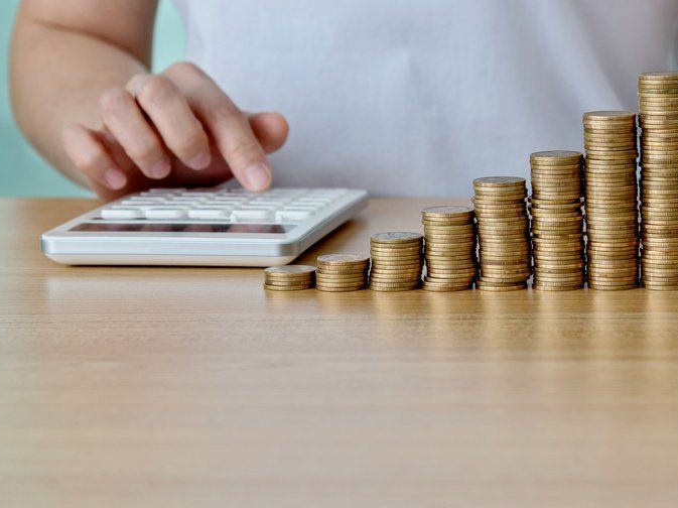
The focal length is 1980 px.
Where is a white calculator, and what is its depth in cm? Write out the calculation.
Position in the image: (201, 228)
Endpoints: (40, 243), (361, 208)
Span in the image = sqrt((361 - 40)^2 + (243 - 208)^2) = 323 px
Actual span: about 14.1 cm
Distance from the camera = focal length * actual span / span in the image = 1980 * 14.1 / 323 = 86.4 cm
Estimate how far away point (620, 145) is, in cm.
78.8
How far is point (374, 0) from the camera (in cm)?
111.8
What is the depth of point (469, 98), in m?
1.14
